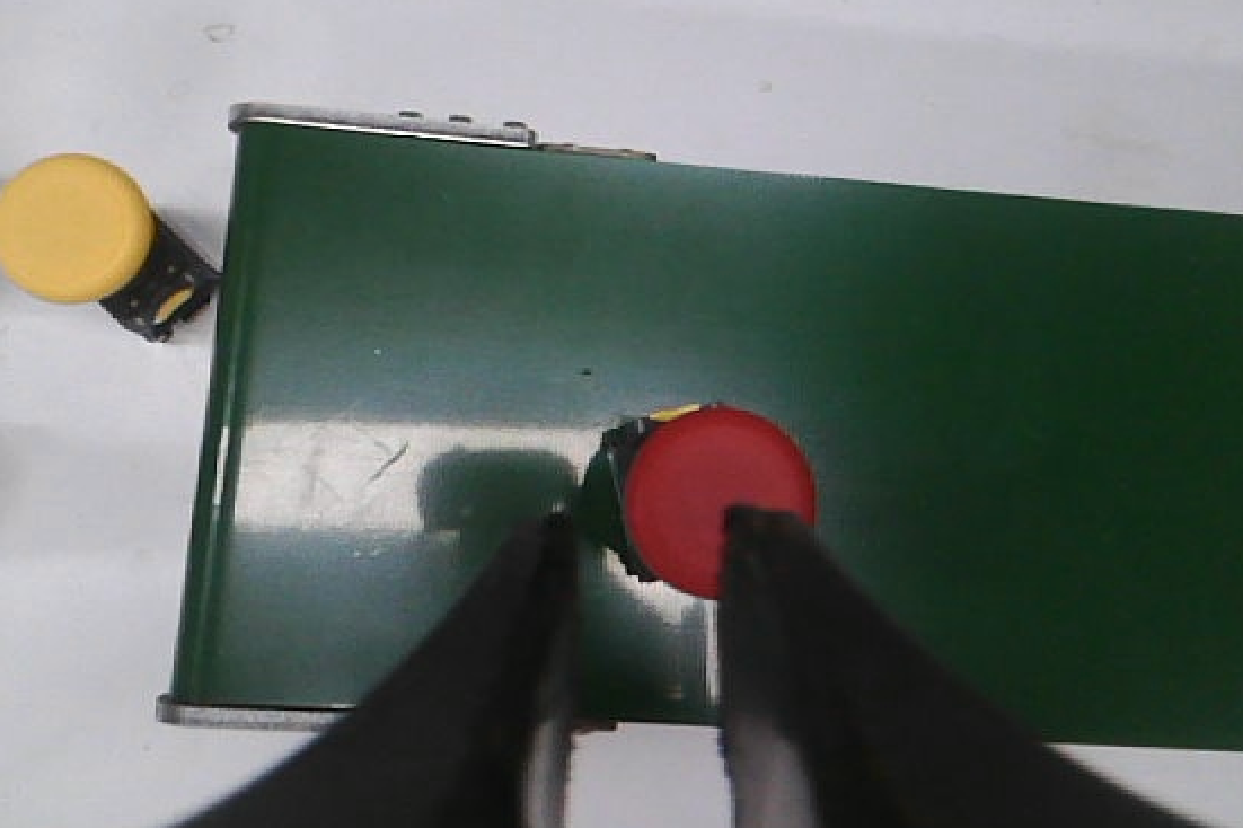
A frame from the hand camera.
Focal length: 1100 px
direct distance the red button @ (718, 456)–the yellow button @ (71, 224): 19.2 cm.
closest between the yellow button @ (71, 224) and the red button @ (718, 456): The red button.
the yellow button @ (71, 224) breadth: 3.7 cm.
